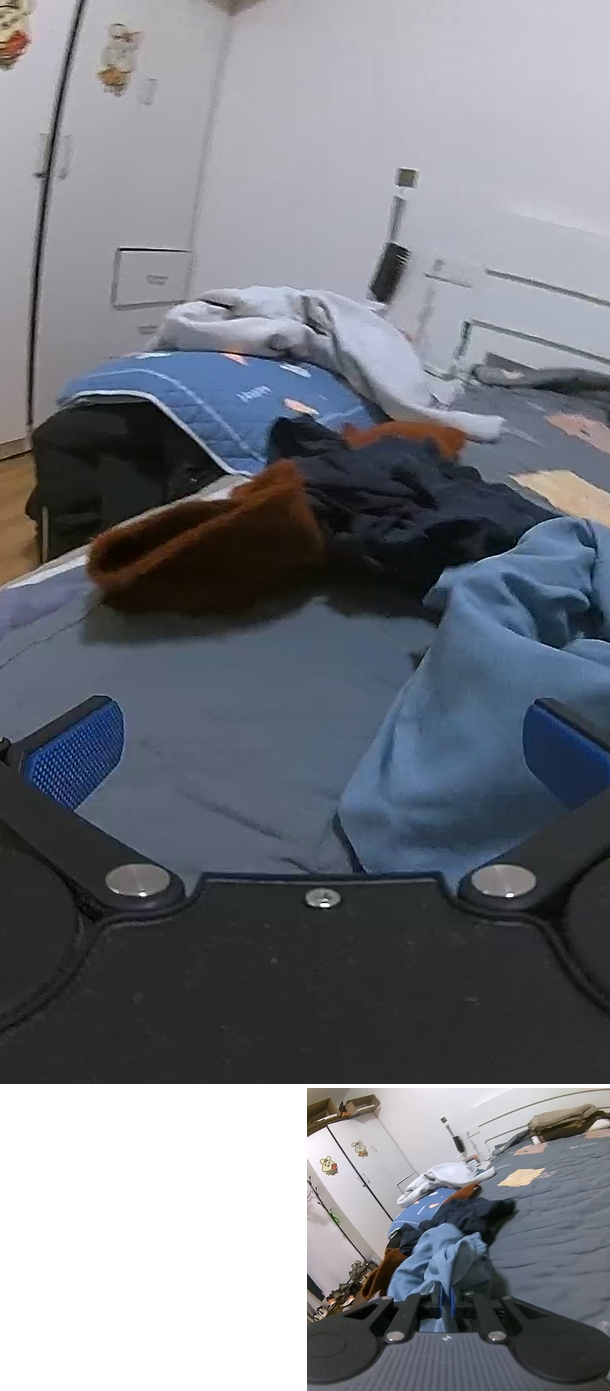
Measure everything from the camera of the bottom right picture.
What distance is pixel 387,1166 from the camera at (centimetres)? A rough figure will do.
190 centimetres
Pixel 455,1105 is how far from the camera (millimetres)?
1395 millimetres
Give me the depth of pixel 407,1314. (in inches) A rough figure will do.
3 inches
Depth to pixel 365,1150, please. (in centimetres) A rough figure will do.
165 centimetres
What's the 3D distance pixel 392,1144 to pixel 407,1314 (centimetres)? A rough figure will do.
245 centimetres
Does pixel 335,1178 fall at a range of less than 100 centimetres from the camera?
no
